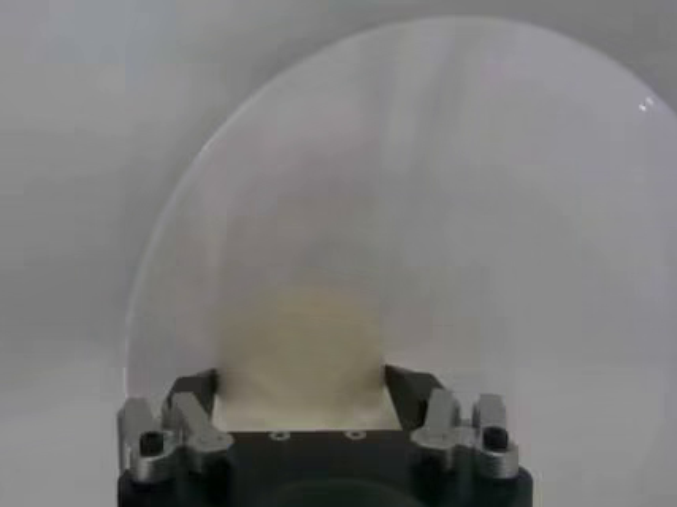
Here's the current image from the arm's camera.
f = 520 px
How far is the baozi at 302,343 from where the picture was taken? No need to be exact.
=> 0.26 m.
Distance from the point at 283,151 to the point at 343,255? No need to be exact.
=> 0.06 m.
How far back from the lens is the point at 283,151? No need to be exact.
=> 0.23 m.
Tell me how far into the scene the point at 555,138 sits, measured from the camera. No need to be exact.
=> 0.26 m.
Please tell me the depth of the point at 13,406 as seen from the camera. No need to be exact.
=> 0.21 m.
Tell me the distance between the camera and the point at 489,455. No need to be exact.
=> 0.15 m.
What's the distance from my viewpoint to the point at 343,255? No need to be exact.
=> 0.25 m.
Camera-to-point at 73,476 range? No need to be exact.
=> 0.22 m.
